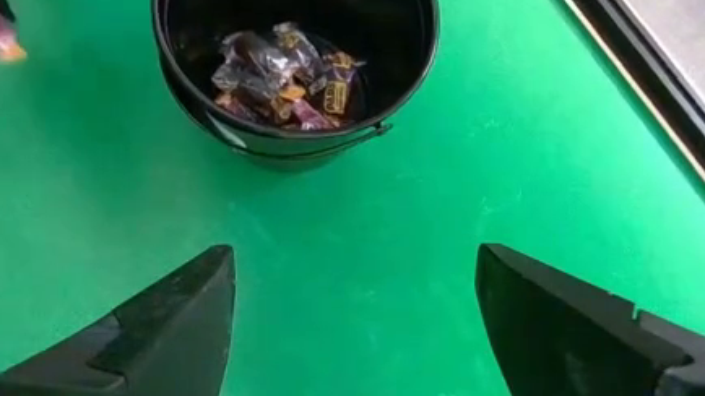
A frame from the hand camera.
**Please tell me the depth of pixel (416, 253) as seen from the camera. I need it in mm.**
roughly 363 millimeters

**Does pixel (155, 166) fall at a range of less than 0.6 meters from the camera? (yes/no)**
yes

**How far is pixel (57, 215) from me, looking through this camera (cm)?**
roughly 32.8 centimeters

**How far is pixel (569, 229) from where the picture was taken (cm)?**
roughly 38.6 centimeters

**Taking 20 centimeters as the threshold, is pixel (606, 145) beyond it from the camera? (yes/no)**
yes

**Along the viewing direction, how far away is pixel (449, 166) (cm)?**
roughly 38.2 centimeters

